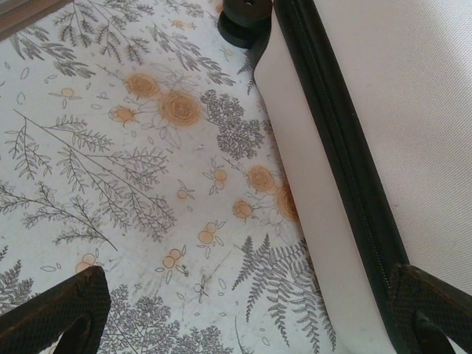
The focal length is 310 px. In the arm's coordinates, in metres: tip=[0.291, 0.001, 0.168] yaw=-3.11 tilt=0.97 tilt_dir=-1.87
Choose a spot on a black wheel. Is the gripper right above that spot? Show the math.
Black wheel: pixel (244, 15)
Spot straight below the gripper: (159, 302)
Offset right in the image ≈ 0.049 m
Offset up in the image ≈ 0.286 m
Image right, in the arm's axes = (cos(yaw), sin(yaw)) = (cos(-3.11), sin(-3.11)) = (-1.000, -0.032)
Image up, in the arm's axes = (-sin(yaw), cos(yaw)) = (0.032, -1.000)
Move = offset right * image right + offset up * image up = 0.049 * (-1.000, -0.032) + 0.286 * (0.032, -1.000) = (-0.040, -0.288) m
Goal = tip + move = (0.291, 0.001) + (-0.040, -0.288) = (0.251, -0.287) m
Distance to move = sqrt((-0.040)^2 + (-0.288)^2) = 0.291 m
Lined up (within 0.02 m)? 0.291 >= 0.02, so no
